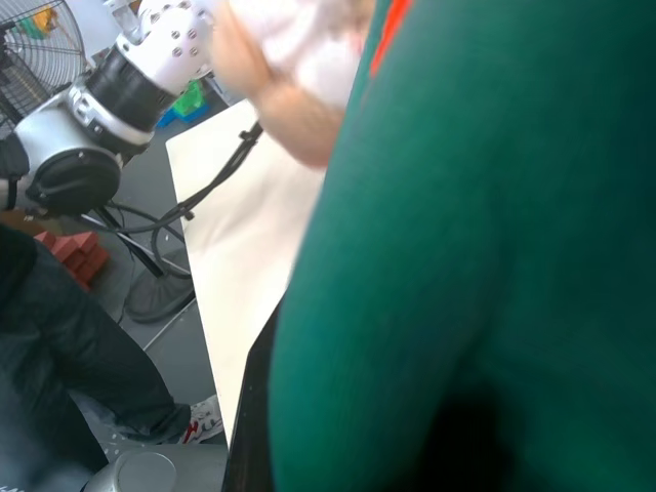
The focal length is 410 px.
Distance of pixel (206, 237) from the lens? 41.2 centimeters
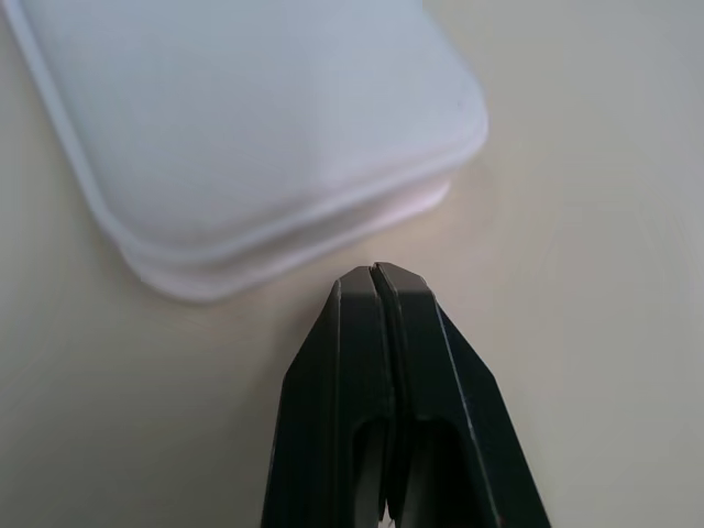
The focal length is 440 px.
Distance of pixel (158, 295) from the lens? 8.7 centimeters
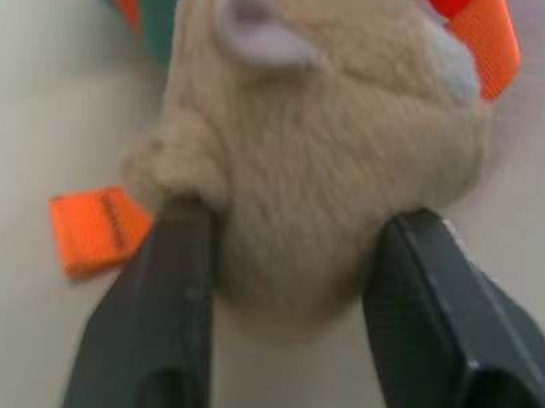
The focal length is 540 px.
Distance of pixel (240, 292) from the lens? 8.1 centimeters
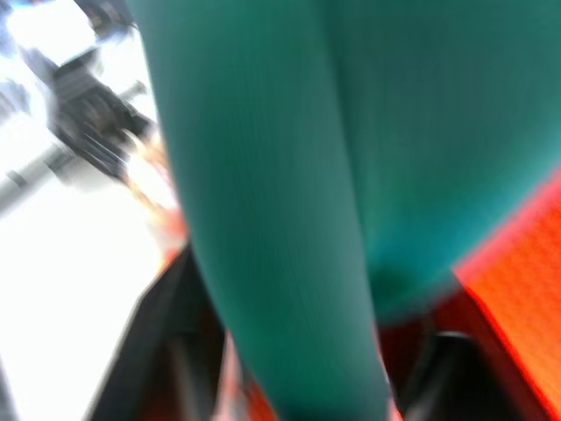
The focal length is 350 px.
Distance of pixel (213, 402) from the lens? 7.0 centimeters
